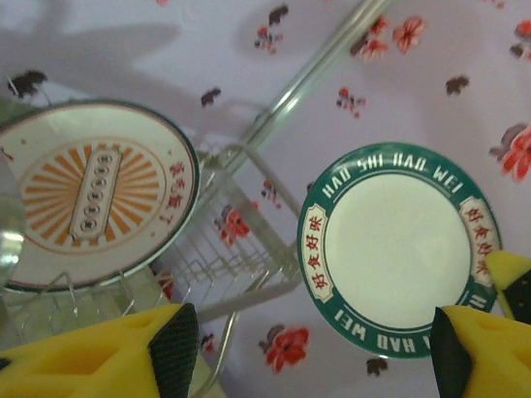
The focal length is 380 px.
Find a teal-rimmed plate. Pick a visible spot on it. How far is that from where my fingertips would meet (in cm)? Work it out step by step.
Where the fingertips would meet: pixel (314, 299), depth ≈ 9.5 cm
Teal-rimmed plate: pixel (397, 250), depth ≈ 32.5 cm
Forward = object depth − fingertip depth = 32.5 − 9.5 = 23.0 cm
Right of the fingertips ≈ 7.4 cm
Down from the fingertips ≈ 3.0 cm
Distance = √(forward² + right² + down²) = √(23.0² + 7.4² + 3.0²) = 24.3 cm
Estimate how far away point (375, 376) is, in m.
0.69
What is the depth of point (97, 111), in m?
0.34
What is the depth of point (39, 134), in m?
0.32
